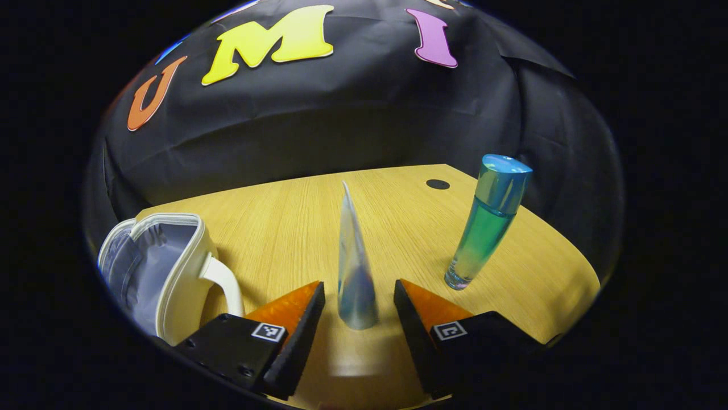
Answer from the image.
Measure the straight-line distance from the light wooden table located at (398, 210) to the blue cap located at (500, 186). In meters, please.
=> Roughly 0.207 m.
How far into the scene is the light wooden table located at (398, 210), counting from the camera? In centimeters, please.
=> It's about 29.0 cm away.
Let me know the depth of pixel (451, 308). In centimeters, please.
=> I'd say 8.8 cm.
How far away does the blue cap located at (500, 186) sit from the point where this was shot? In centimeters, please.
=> Roughly 8.5 cm from the viewpoint.
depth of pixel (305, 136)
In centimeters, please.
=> Close to 37.2 cm.
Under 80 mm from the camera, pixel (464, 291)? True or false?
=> false
